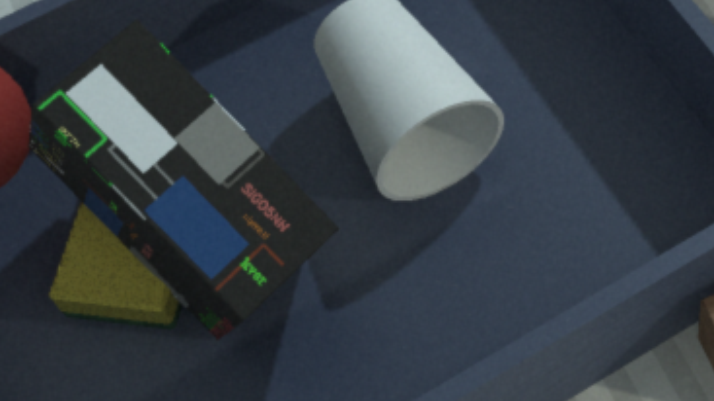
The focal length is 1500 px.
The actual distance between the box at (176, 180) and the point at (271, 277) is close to six centimetres.
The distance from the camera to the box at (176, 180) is sixty-eight centimetres.
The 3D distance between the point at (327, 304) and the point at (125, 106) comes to fifteen centimetres.
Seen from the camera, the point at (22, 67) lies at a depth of eighty centimetres.
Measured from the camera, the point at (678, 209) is seventy-five centimetres away.
